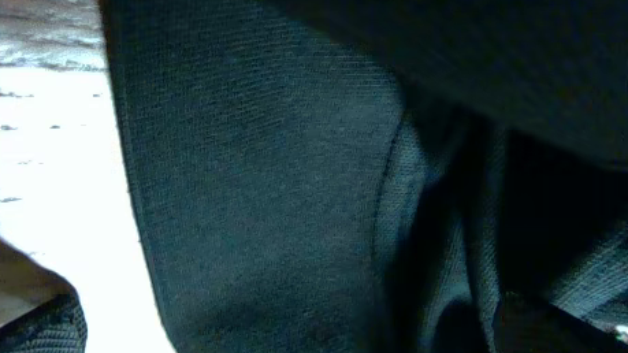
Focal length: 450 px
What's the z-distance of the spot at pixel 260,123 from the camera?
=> 3.5 inches
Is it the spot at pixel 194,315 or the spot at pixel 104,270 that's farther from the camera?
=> the spot at pixel 194,315
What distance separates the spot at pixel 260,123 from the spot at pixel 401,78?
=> 1.3 inches
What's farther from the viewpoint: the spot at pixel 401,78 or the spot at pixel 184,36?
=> the spot at pixel 401,78
